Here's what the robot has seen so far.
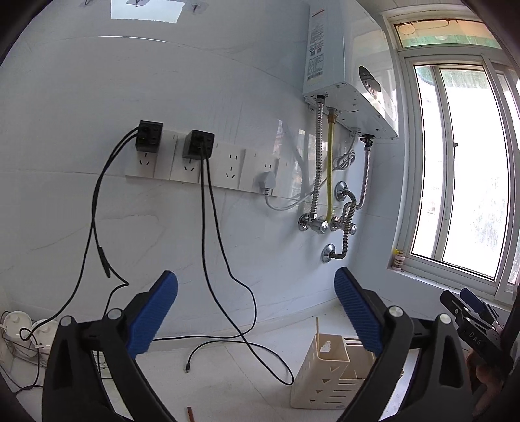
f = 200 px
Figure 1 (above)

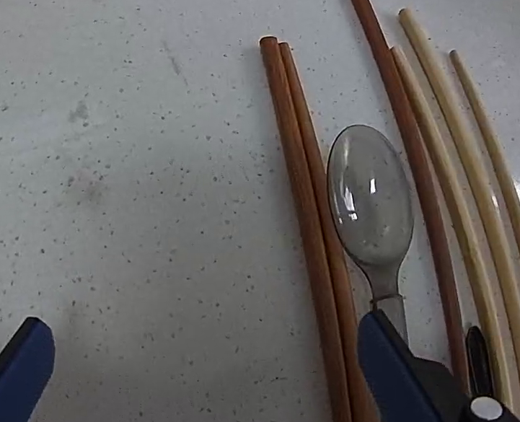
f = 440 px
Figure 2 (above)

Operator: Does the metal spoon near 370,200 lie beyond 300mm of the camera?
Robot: nope
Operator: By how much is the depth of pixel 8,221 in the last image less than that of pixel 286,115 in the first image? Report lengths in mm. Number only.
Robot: 307
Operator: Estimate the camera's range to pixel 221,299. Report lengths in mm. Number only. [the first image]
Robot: 447
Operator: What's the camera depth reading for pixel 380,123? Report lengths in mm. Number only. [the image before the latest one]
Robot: 447
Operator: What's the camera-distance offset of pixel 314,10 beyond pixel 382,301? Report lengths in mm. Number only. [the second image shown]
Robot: 46
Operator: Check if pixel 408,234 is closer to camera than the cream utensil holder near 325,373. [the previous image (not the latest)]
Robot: nope
